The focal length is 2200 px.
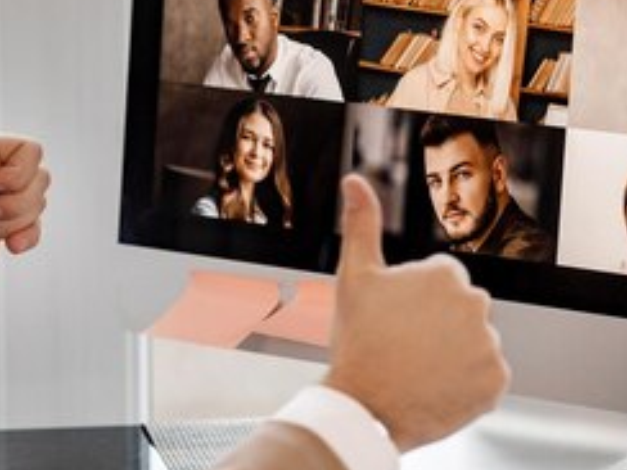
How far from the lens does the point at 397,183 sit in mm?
1611

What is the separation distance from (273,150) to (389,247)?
0.11 meters

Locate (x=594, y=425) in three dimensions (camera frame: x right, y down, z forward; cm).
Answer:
(22, 15, 175)

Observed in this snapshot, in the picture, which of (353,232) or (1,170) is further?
(1,170)

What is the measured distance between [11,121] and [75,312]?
0.18m

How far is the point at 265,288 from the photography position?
1.67 meters

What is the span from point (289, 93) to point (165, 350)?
0.50 meters

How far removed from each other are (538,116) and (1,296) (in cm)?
62

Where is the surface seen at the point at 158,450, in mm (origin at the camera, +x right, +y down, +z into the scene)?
(-125, 174, 1770)

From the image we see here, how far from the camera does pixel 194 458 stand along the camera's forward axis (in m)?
1.75

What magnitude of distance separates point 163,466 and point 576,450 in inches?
12.8

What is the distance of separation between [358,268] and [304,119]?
0.36 metres

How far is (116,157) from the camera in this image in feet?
6.40

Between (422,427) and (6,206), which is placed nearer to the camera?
(422,427)

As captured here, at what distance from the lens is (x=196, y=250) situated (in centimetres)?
168

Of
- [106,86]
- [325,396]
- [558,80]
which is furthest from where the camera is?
[106,86]

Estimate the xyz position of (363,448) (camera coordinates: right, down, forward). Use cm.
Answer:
(3, 12, 123)

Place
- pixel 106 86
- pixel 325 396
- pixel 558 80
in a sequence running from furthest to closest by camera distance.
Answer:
pixel 106 86
pixel 558 80
pixel 325 396

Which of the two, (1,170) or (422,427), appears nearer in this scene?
(422,427)

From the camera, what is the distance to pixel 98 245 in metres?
1.97

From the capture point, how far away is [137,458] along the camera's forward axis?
175 centimetres

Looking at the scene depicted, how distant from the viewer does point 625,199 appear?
1.56 metres

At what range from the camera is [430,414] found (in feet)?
4.15
